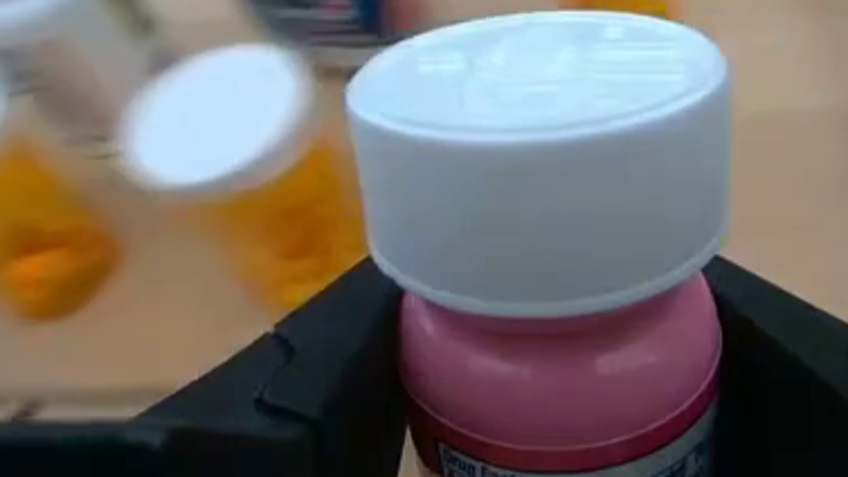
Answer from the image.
Query: fingertips to the pink-purple bottle at (538, 183) under 3.2 cm? Yes or no?
Result: No
